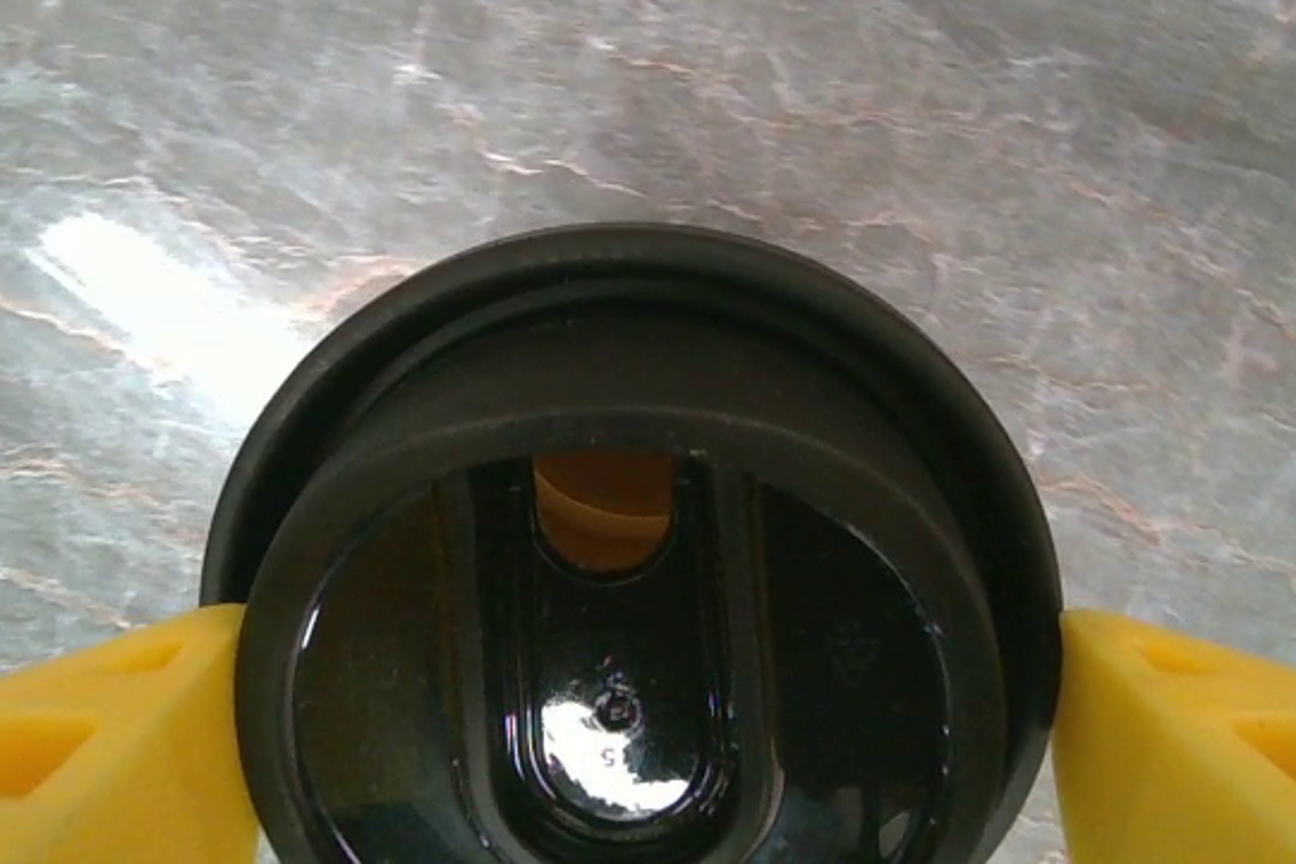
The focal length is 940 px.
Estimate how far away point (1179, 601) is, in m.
0.218
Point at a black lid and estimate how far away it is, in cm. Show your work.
Location: (638, 558)
Endpoints: (207, 556), (1052, 556)
Apparent size = 1052 − 207 = 845 px
Actual size ≈ 8.4 cm
Distance = focal length × actual size / apparent size = 940 × 8.4 / 845 = 9.3 cm
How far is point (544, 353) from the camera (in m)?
0.083
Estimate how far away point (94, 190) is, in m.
0.196
